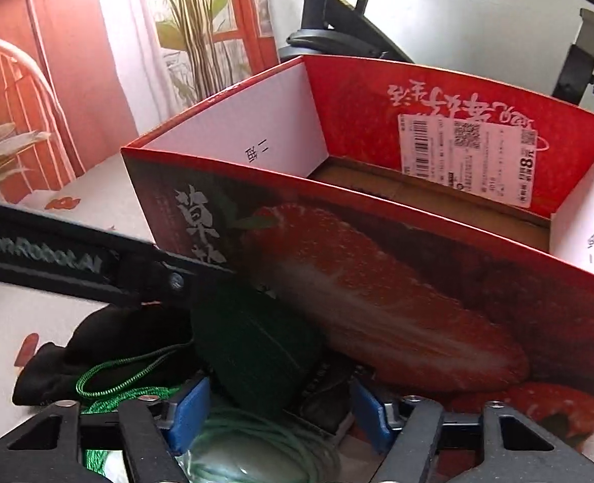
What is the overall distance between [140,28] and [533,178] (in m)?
0.561

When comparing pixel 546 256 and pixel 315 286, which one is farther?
pixel 315 286

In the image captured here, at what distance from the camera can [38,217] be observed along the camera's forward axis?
0.086 m

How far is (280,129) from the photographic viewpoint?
330 millimetres

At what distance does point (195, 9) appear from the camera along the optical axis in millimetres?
551

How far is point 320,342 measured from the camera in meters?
0.196

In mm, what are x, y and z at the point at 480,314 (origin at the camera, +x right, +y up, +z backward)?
(71, -27, -133)

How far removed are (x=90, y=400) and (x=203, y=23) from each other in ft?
2.072

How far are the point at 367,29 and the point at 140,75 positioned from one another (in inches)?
19.38

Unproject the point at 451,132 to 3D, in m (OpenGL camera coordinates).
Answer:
(0.135, 0.099, -0.307)

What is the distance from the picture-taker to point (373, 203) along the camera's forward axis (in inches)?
5.26

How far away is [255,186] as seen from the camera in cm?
16.3

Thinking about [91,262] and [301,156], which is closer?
[91,262]

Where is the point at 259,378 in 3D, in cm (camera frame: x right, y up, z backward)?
(-1.7, -6.4, -16.9)

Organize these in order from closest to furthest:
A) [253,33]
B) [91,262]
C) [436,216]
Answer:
[91,262]
[436,216]
[253,33]

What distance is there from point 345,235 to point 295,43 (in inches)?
32.54

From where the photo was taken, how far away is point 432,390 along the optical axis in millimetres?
180

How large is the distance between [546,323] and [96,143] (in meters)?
0.573

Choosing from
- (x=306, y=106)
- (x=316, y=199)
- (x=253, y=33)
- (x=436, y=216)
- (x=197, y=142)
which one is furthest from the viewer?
(x=253, y=33)

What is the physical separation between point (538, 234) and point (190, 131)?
0.967 ft

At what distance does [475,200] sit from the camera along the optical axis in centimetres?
32.6

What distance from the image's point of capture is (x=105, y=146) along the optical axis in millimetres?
513

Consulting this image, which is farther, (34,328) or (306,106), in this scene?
(306,106)
